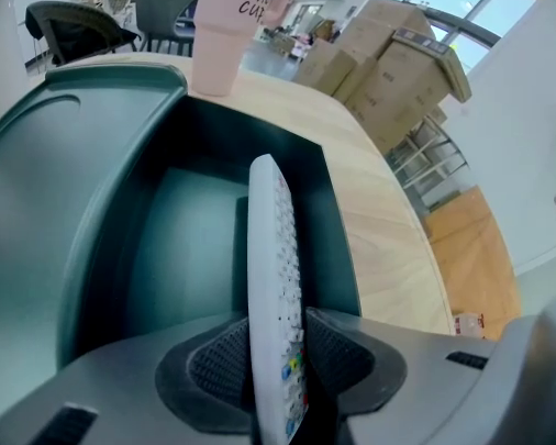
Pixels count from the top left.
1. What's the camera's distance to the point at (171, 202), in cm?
The point at (171, 202) sits about 11.8 centimeters away.
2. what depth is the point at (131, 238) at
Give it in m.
That's 0.090 meters.
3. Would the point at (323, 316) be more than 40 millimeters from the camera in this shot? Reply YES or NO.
YES
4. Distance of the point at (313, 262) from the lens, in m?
0.127 meters from the camera.
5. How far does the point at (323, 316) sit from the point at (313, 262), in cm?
Around 4.4 centimeters, point to point.
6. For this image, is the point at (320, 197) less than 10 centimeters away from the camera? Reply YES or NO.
NO
